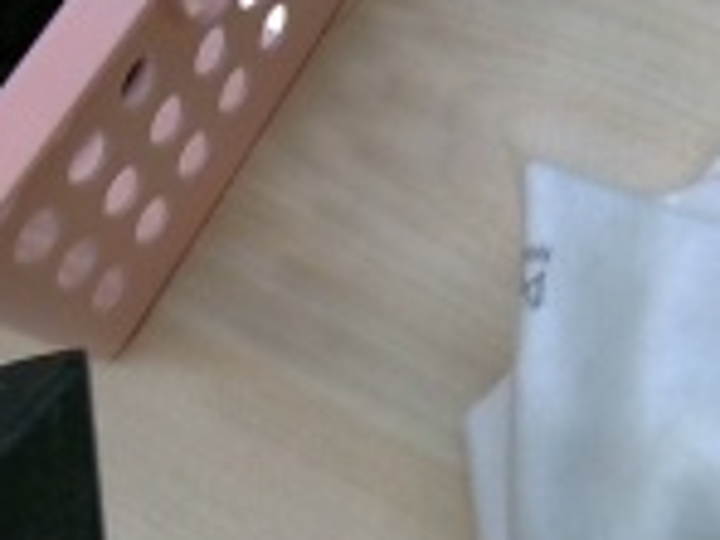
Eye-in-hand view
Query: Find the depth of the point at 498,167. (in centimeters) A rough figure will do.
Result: 22
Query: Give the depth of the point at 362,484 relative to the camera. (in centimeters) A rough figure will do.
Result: 20
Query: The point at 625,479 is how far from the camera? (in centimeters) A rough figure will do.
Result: 16
